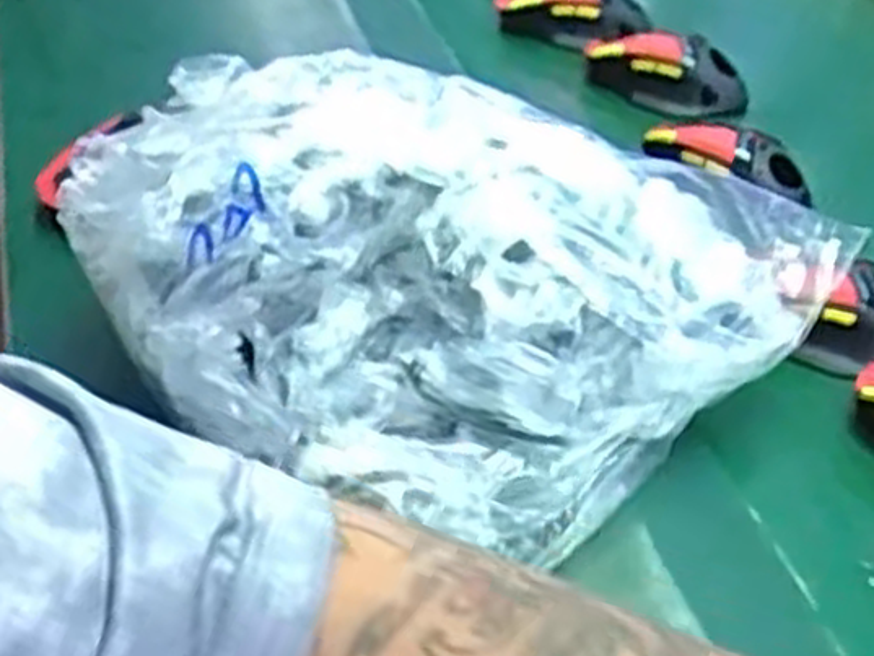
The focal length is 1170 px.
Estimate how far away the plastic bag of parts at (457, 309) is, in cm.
53.8
